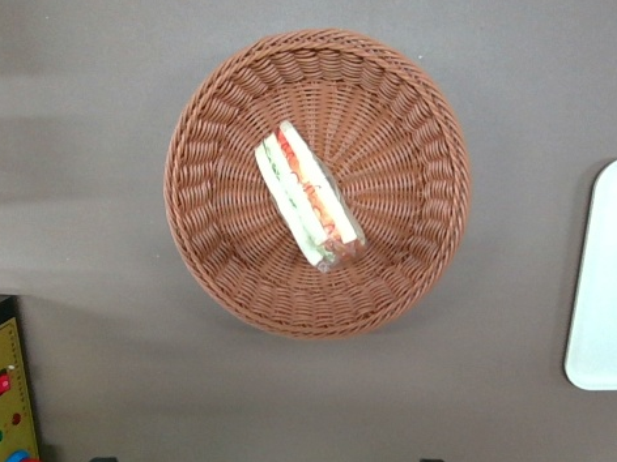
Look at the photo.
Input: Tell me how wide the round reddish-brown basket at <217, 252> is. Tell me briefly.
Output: Approximately 0.292 metres.
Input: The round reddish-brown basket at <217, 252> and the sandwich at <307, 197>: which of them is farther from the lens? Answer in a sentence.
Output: The round reddish-brown basket is the more distant one.
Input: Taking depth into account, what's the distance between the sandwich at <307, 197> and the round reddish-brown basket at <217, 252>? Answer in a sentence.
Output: That's roughly 0.139 metres.
